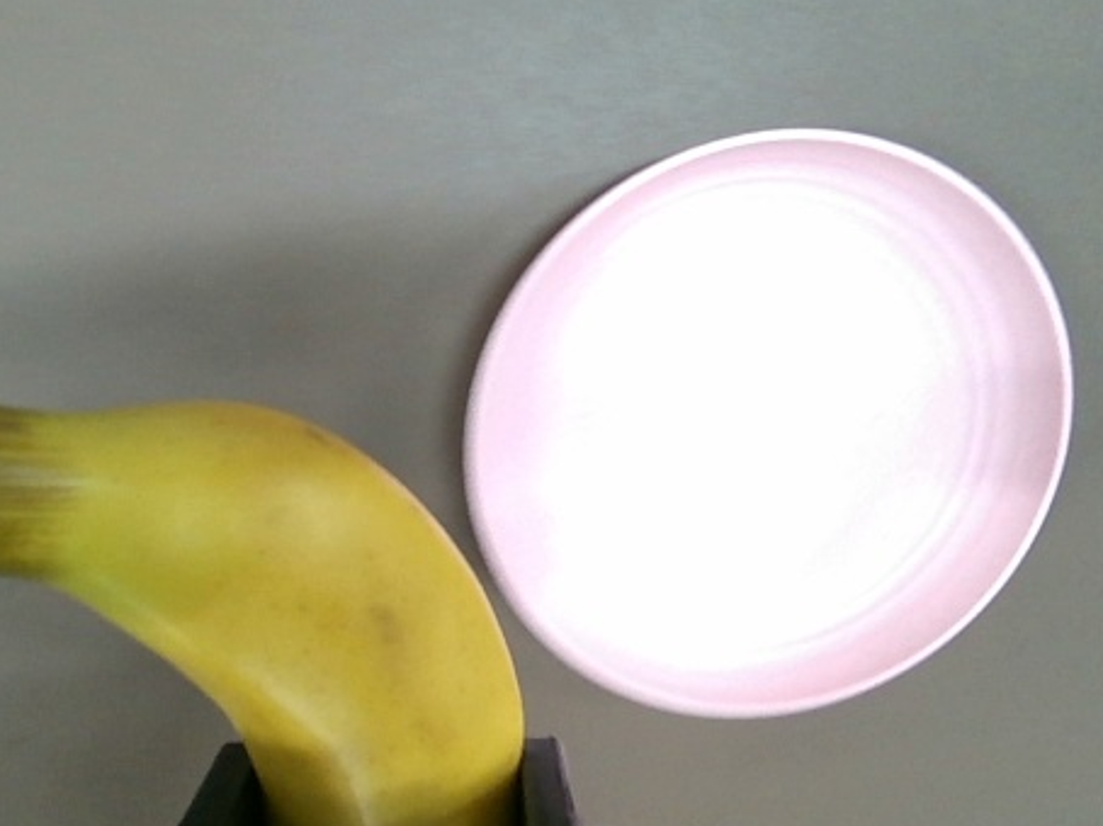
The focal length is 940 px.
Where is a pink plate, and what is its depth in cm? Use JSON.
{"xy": [773, 399], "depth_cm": 31.4}
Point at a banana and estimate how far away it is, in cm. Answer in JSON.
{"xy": [229, 530], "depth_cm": 10.8}
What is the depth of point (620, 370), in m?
0.310
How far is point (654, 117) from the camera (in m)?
0.298
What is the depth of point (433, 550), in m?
0.123
